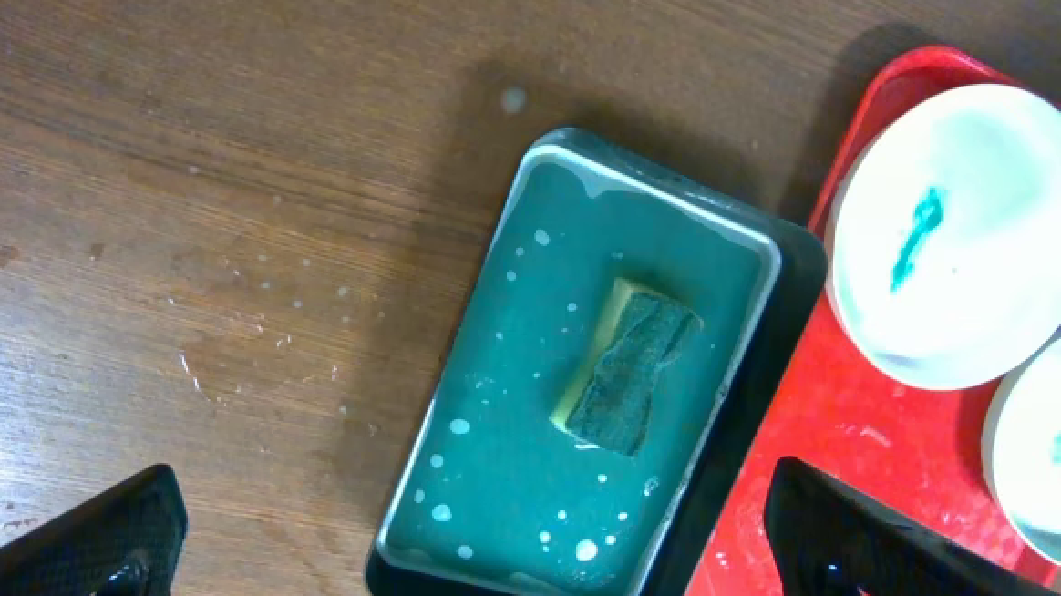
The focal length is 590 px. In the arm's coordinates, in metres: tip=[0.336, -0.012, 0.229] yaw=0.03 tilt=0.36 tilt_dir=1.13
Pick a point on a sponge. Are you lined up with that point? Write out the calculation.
Sponge: at (635, 367)
Spot straight below the gripper: (406, 286)
Offset right in the picture ≈ 0.132 m
Offset up in the picture ≈ -0.048 m
Picture right, in the arm's axes = (cos(yaw), sin(yaw)) = (cos(0.03), sin(0.03)) = (1.000, 0.030)
Picture up, in the arm's axes = (-sin(yaw), cos(yaw)) = (-0.030, 1.000)
Move = offset right × picture right + offset up × picture up = 0.132 × (1.000, 0.030) + (-0.048) × (-0.030, 1.000) = (0.133, -0.044) m
Target = tip + move = (0.336, -0.012) + (0.133, -0.044) = (0.469, -0.056) m
Length of the move = √(0.133² + (-0.044)²) = 0.140 m
Lined up (within 0.02 m)? 0.140 ≥ 0.02, so no
